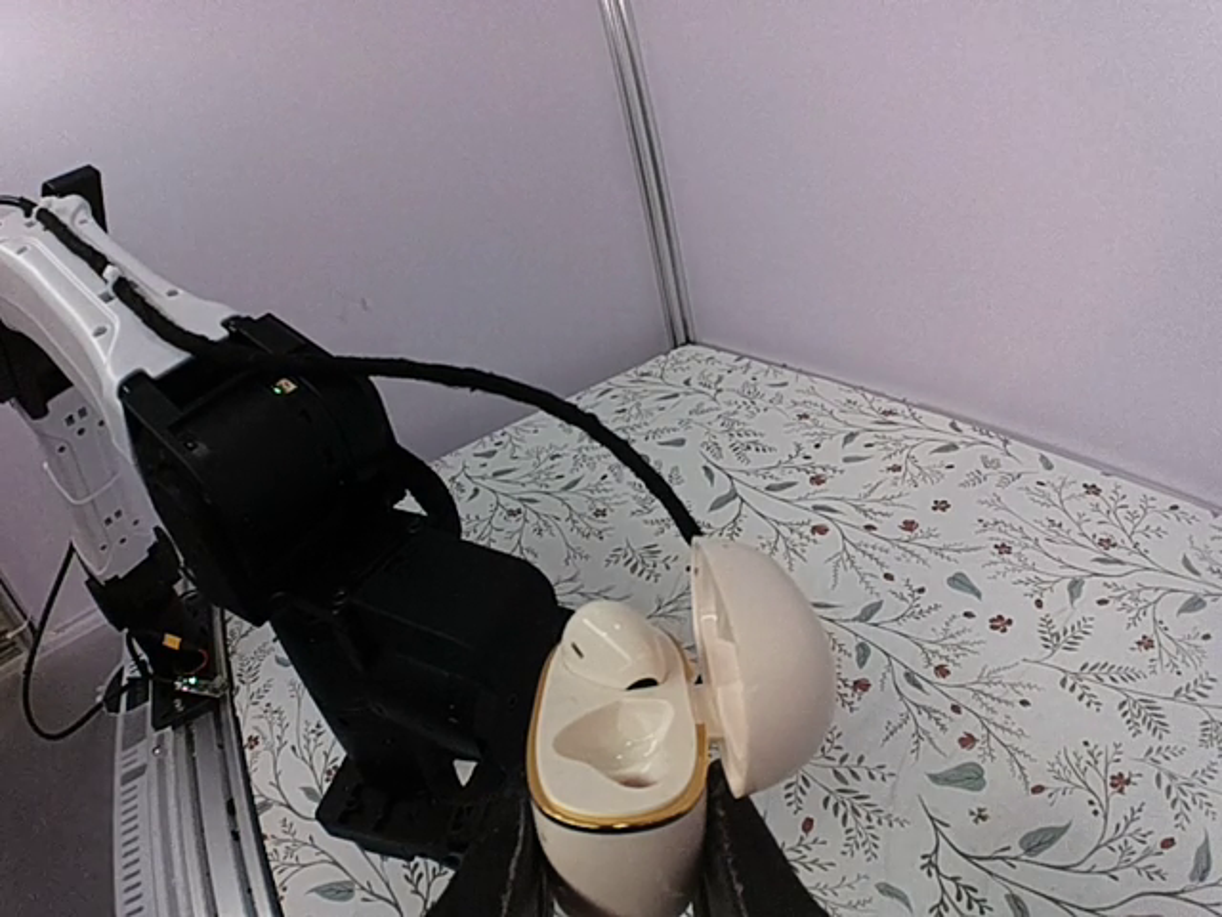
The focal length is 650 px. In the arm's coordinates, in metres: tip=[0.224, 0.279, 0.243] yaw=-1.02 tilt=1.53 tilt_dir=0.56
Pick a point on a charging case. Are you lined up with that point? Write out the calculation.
Charging case: pixel (631, 725)
Spot straight below the gripper: (621, 788)
Gap right in the image ≈ 0.005 m
Gap up in the image ≈ -0.005 m (measured in the arm's xy plane; from this camera angle, the point appears above the landing spot)
Image right, in the arm's axes = (cos(yaw), sin(yaw)) = (cos(-1.02), sin(-1.02)) = (0.523, -0.852)
Image up, in the arm's axes = (-sin(yaw), cos(yaw)) = (0.852, 0.523)
Move = gap right × image right + gap up × image up = 0.005 × (0.523, -0.852) + (-0.005) × (0.852, 0.523) = (-0.002, -0.007) m
New position = tip + move = (0.224, 0.279) + (-0.002, -0.007) = (0.222, 0.272) m
Distance to move = √((-0.002)² + (-0.007)²) = 0.007 m
Lined up (within 0.02 m)? 0.007 < 0.02, so yes
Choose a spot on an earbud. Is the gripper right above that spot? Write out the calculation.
Earbud: pixel (613, 648)
Spot straight below the gripper: (621, 788)
Gap right in the image ≈ 0.004 m
Gap up in the image ≈ 0.007 m
Image right, in the arm's axes = (cos(yaw), sin(yaw)) = (cos(-1.02), sin(-1.02)) = (0.523, -0.852)
Image up, in the arm's axes = (-sin(yaw), cos(yaw)) = (0.852, 0.523)
Move = gap right × image right + gap up × image up = 0.004 × (0.523, -0.852) + 0.007 × (0.852, 0.523) = (0.008, 0.000) m
New position = tip + move = (0.224, 0.279) + (0.008, 0.000) = (0.232, 0.279) m
Distance to move = √(0.008² + 0.000²) = 0.008 m
Lined up (within 0.02 m)? 0.008 < 0.02, so yes
